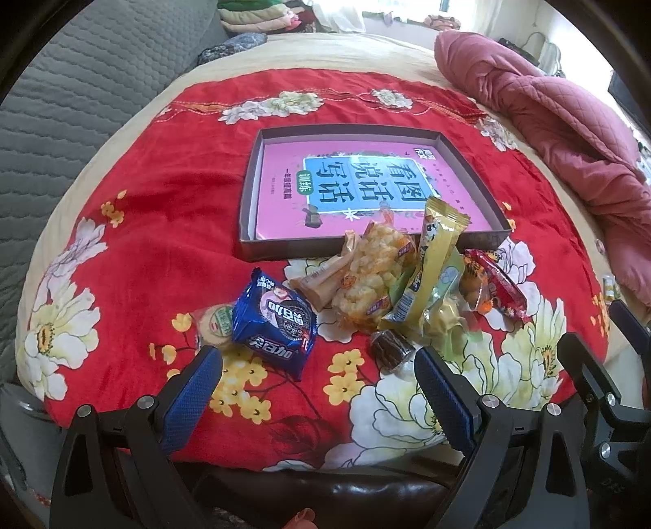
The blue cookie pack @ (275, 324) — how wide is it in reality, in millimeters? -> 68 mm
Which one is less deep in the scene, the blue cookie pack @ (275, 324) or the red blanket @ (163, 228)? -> the blue cookie pack
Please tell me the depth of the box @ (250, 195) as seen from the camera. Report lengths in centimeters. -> 26.3 cm
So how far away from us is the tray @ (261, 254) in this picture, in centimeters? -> 22.9 cm
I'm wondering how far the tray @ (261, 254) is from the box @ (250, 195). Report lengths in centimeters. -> 8.1 cm
